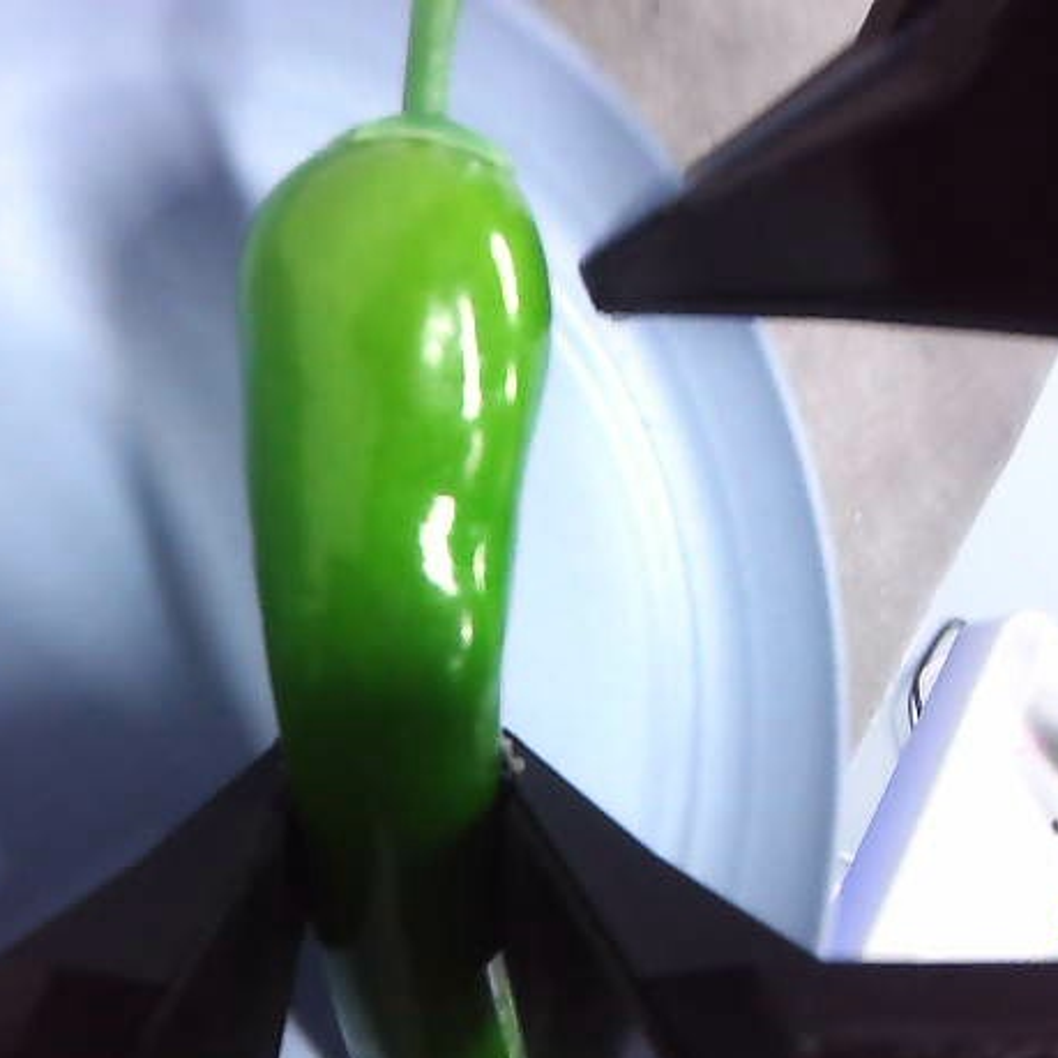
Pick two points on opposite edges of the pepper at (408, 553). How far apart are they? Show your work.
Real span ≈ 2.5 cm
Endpoints: (257, 553), (512, 553)
Apparent span = 512 − 257 = 255 px
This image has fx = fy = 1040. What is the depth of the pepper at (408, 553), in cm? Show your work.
Depth = focal length × real span ÷ apparent span = 1040 × 2.5 ÷ 255 = 10.2 cm
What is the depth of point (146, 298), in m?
0.155
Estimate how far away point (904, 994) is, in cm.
5.5
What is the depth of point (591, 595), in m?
0.194
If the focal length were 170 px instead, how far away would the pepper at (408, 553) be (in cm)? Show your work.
Depth = focal length × real span ÷ apparent span = 170 × 2.5 ÷ 255 = 1.7 cm
